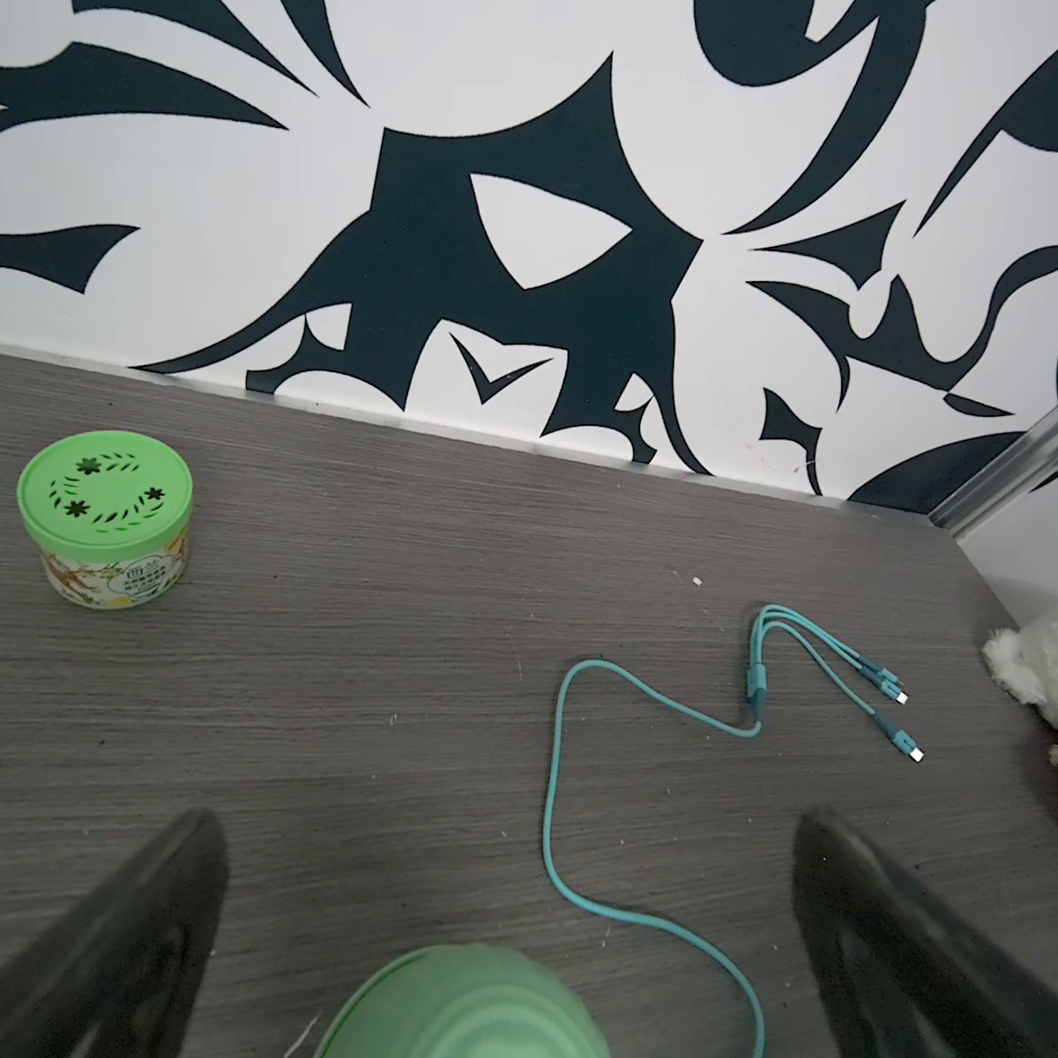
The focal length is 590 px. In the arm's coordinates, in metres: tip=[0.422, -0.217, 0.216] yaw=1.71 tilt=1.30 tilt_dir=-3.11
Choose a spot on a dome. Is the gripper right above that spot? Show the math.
Dome: at (459, 1009)
Spot straight below the gripper: (312, 1030)
Error right in the image ≈ 0.020 m
Error up in the image ≈ -0.008 m, after correcting for the viewing angle (in raw pixels, the point is above the landing spot)
Image right, in the arm's axes = (cos(yaw), sin(yaw)) = (cos(1.71), sin(1.71)) = (-0.139, 0.990)
Image up, in the arm's axes = (-sin(yaw), cos(yaw)) = (-0.990, -0.139)
Move = error right × image right + error up × image up = 0.020 × (-0.139, 0.990) + (-0.008) × (-0.990, -0.139) = (0.005, 0.021) m
Target = tip + move = (0.422, -0.217) + (0.005, 0.021) = (0.427, -0.196) m
Length of the move = √(0.005² + 0.021²) = 0.022 m
Lined up (within 0.02 m)? 0.022 ≥ 0.02, so no
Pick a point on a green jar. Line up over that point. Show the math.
Green jar: at (104, 511)
Spot straight below the gripper: (312, 1030)
Error right in the image ≈ -0.135 m
Error up in the image ≈ 0.157 m
Image right, in the arm's axes = (cos(yaw), sin(yaw)) = (cos(1.71), sin(1.71)) = (-0.139, 0.990)
Image up, in the arm's axes = (-sin(yaw), cos(yaw)) = (-0.990, -0.139)
Move = error right × image right + error up × image up = -0.135 × (-0.139, 0.990) + 0.157 × (-0.990, -0.139) = (-0.137, -0.155) m
Target = tip + move = (0.422, -0.217) + (-0.137, -0.155) = (0.285, -0.372) m
Length of the move = √((-0.137)² + (-0.155)²) = 0.207 m
Lined up to begin with (within 0.02 m)? 0.207 ≥ 0.02, so no
